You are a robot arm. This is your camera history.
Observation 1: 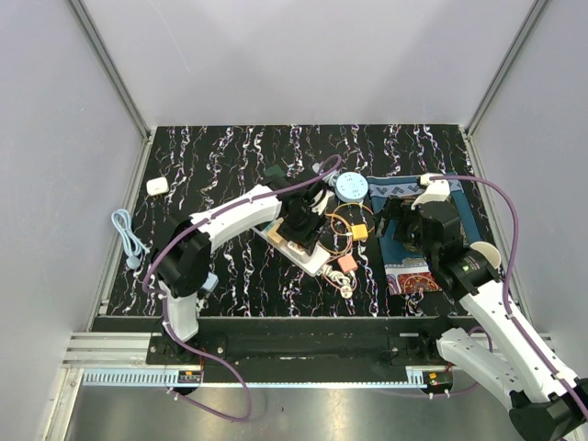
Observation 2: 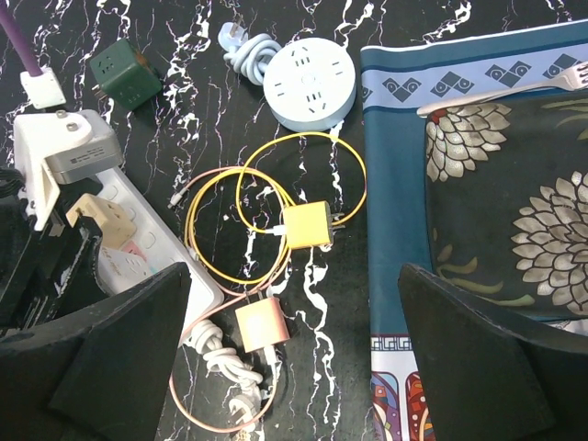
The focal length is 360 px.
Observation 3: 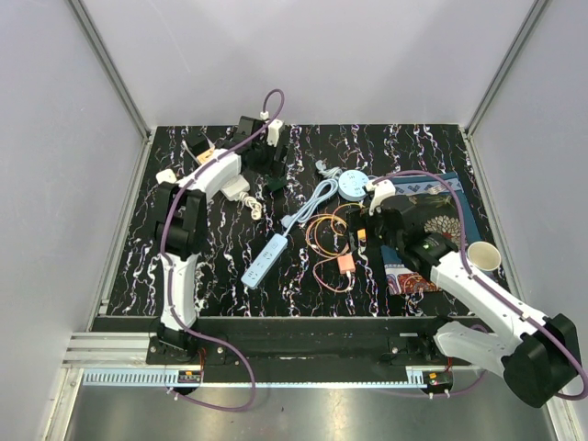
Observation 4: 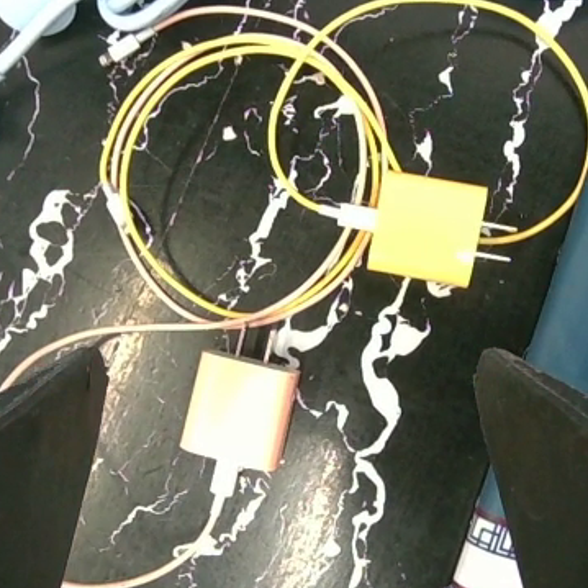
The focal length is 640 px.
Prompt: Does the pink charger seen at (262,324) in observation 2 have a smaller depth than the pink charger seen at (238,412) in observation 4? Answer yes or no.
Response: No.

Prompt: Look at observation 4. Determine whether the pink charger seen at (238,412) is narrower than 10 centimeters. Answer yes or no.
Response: Yes.

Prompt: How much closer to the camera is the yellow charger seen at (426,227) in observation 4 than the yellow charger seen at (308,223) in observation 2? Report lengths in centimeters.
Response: 9.2

